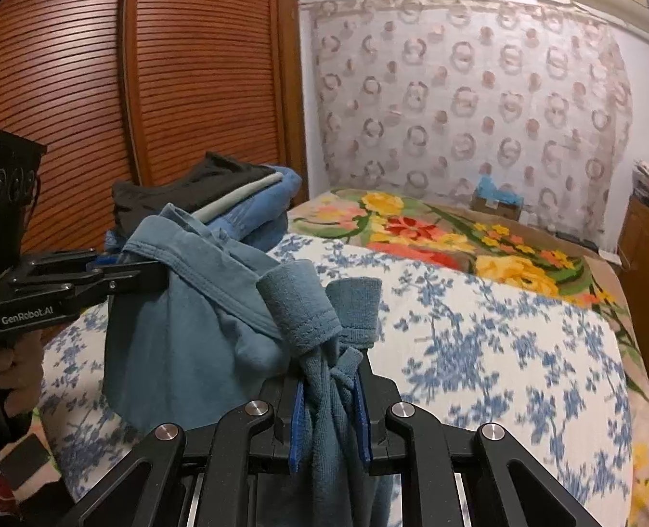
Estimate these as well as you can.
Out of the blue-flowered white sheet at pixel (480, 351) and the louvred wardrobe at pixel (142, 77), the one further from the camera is the louvred wardrobe.
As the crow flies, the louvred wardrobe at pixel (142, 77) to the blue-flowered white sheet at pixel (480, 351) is 103.7 centimetres.
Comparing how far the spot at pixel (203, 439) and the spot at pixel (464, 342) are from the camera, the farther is the spot at pixel (464, 342).
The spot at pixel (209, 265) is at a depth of 16.9 centimetres.
